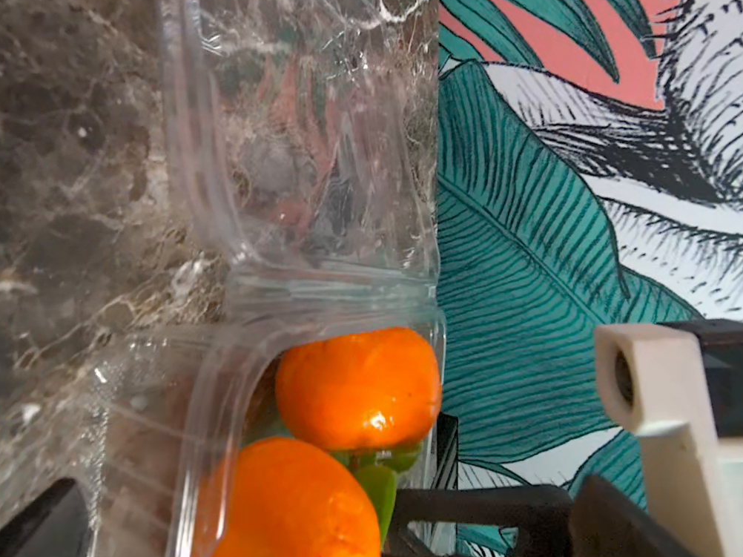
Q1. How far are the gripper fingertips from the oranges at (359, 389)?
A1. 3.4 inches

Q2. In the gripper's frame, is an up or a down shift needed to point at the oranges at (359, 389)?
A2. down

